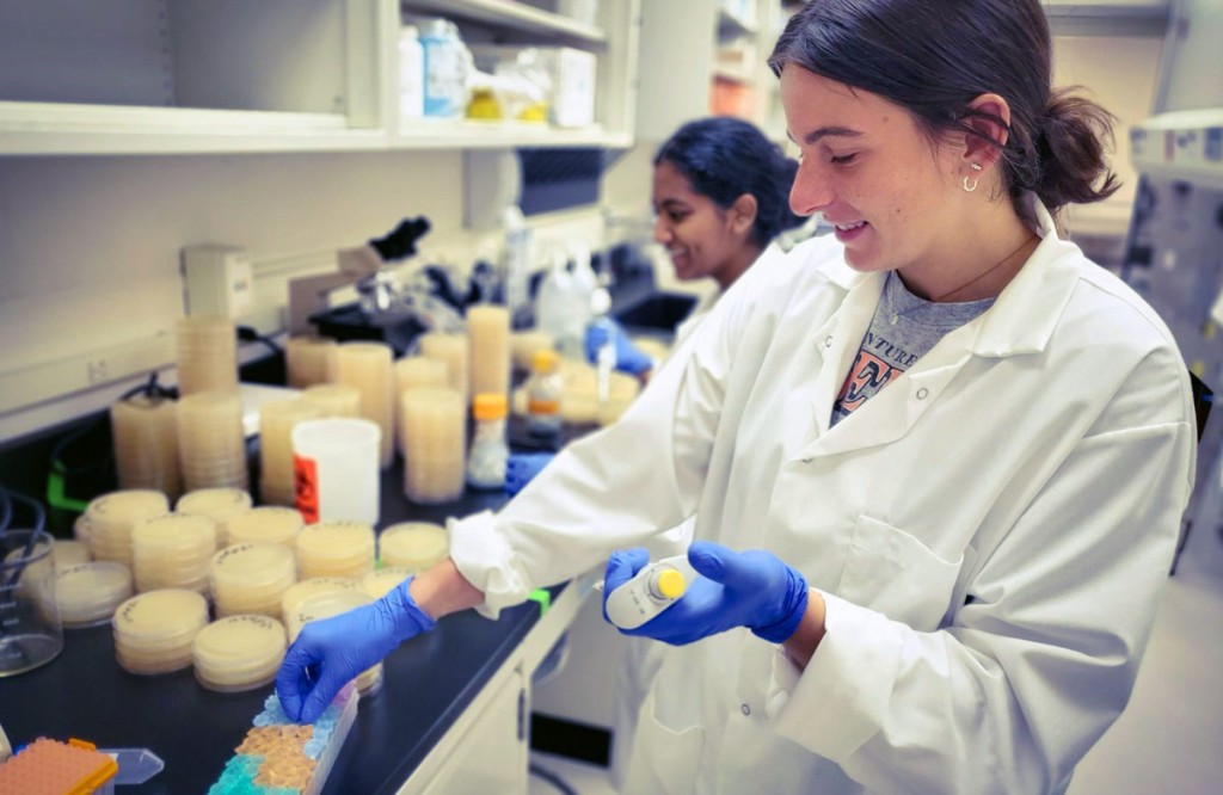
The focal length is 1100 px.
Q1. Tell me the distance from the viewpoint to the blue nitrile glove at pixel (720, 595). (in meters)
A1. 0.987 meters

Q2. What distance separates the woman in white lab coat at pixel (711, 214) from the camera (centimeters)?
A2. 164.3 centimeters

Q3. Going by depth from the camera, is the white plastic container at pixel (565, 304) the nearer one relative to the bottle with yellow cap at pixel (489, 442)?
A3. No

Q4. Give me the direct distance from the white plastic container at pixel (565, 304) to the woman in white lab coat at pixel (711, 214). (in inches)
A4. 28.3 inches

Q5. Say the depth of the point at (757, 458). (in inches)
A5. 44.9 inches

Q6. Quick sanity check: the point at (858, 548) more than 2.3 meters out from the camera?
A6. No

